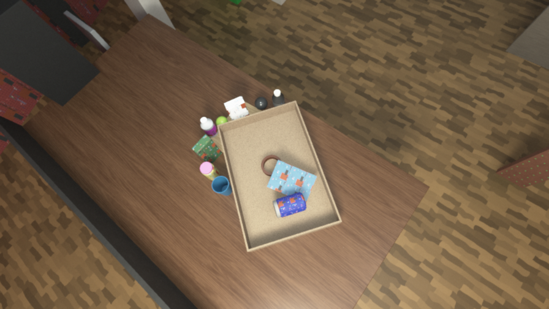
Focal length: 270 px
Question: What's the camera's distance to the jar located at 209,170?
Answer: 1.19 meters, roughly.

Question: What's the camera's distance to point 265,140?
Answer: 1.33 meters, roughly.

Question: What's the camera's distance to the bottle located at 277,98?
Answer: 1.27 meters, roughly.

